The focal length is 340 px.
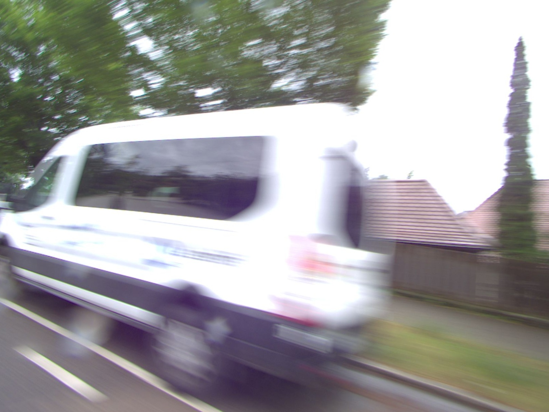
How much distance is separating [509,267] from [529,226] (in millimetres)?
1177

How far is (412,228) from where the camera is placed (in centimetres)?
912

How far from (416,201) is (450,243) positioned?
2050mm

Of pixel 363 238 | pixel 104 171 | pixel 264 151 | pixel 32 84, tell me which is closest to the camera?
pixel 264 151

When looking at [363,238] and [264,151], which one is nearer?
[264,151]

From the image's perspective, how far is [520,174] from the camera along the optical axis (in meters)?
7.19

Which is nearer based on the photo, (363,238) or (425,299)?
(363,238)

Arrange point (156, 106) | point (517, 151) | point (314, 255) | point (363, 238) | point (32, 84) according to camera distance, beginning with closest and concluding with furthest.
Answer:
point (314, 255) → point (363, 238) → point (156, 106) → point (517, 151) → point (32, 84)

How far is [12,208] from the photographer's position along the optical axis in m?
4.72

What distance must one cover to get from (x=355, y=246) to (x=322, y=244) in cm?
57

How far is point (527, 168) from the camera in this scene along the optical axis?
732 cm

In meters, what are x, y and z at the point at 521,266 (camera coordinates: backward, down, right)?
(-6.83, 1.21, 5.13)

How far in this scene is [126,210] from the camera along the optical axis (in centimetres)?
358

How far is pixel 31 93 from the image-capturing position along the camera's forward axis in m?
10.2

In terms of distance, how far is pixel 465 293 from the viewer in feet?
24.0

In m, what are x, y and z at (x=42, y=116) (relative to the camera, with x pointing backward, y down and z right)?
(-9.25, -2.26, -6.15)

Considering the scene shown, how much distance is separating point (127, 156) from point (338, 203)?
236 cm

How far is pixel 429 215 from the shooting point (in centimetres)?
931

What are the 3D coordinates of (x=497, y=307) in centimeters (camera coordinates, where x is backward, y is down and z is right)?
(-698, 207, 474)

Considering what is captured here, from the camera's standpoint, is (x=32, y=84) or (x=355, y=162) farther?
(x=32, y=84)

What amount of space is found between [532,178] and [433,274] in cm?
286

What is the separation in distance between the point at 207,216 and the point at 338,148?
122 cm

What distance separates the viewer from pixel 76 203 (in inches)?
165
